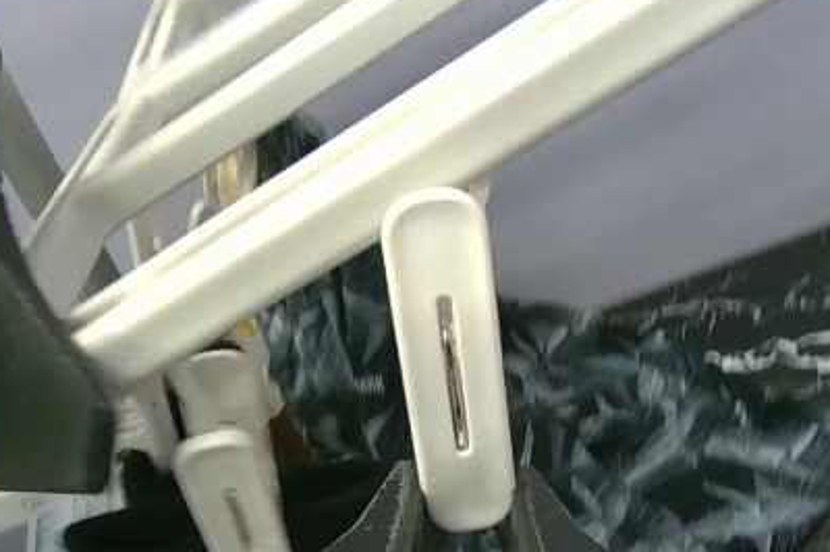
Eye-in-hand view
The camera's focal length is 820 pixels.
Q: how long the white clip seen at 434,229 is in centimeters? Return JSON.
A: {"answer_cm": 5.2}
Q: Give your best guess for how wide the white clip seen at 434,229 is. Use centimeters. Return JSON.
A: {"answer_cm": 1.5}
Q: Can you tell how far the white clip seen at 434,229 is from the camera in centimeters? Return JSON.
A: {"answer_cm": 11.3}
